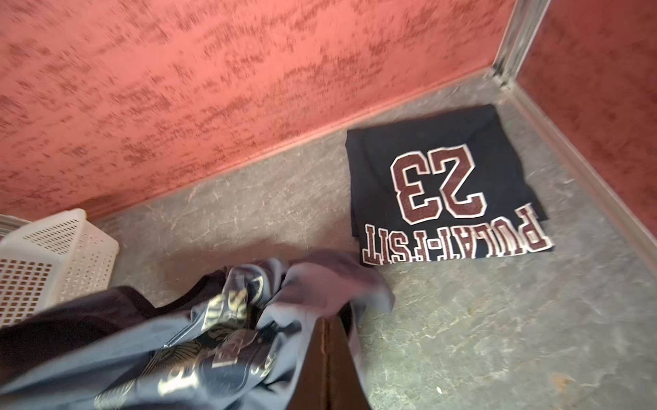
**Question:** Is the surface at <164, 147> farther from the camera than the surface at <585, 47>? Reply YES or NO.
**Answer:** YES

**Question:** What's the distance from my viewpoint to the surface at <545, 138>? I need it in cm. Just the number.
**Answer:** 36.3

**Question:** How far does the camera sit from the surface at <486, 81>? I need it in cm. Just the number.
**Answer:** 43.7

**Question:** Could you estimate how far the surface at <492, 306> is from the camera? I need it in cm. Just the number.
**Answer:** 30.3

**Question:** How far from the camera would you say the surface at <332, 366> is? I need it in cm. Just the number.
**Answer:** 7.0

**Question:** How far is the surface at <398, 80> from where the picture was taken? I need it in cm. Just the number.
**Answer:** 46.0

